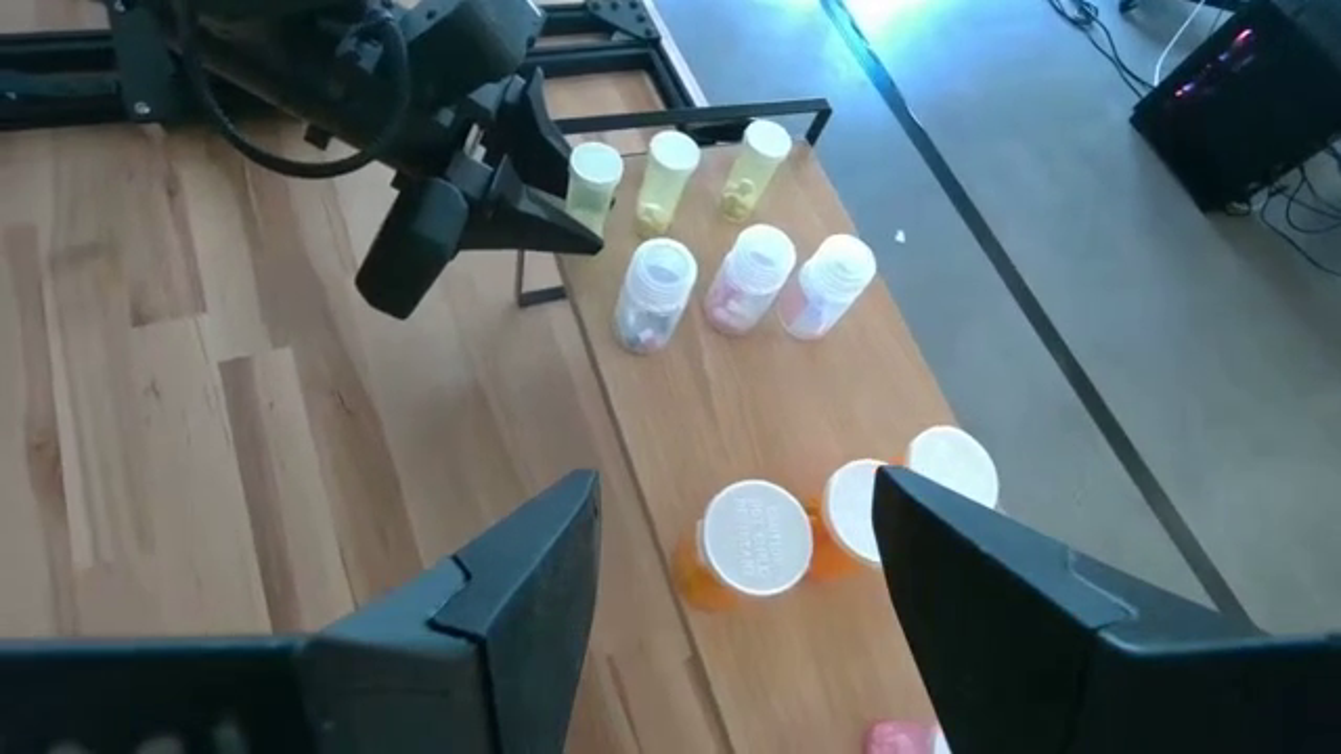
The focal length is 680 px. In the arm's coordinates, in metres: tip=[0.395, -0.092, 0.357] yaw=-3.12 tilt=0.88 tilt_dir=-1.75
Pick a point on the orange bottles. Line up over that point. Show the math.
Orange bottles: pixel (755, 543)
Going straight down, the gripper lands at: (567, 677)
Error right in the picture ≈ 0.054 m
Error up in the picture ≈ 0.033 m
Picture right, in the arm's axes = (cos(yaw), sin(yaw)) = (cos(-3.12), sin(-3.12)) = (-1.000, -0.022)
Picture up, in the arm's axes = (-sin(yaw), cos(yaw)) = (0.022, -1.000)
Move = error right * picture right + error up * picture up = 0.054 * (-1.000, -0.022) + 0.033 * (0.022, -1.000) = (-0.053, -0.034) m
Target = tip + move = (0.395, -0.092) + (-0.053, -0.034) = (0.342, -0.126) m
Distance to move = sqrt((-0.053)^2 + (-0.034)^2) = 0.063 m
Already lined up (within 0.02 m)? 0.063 >= 0.02, so no
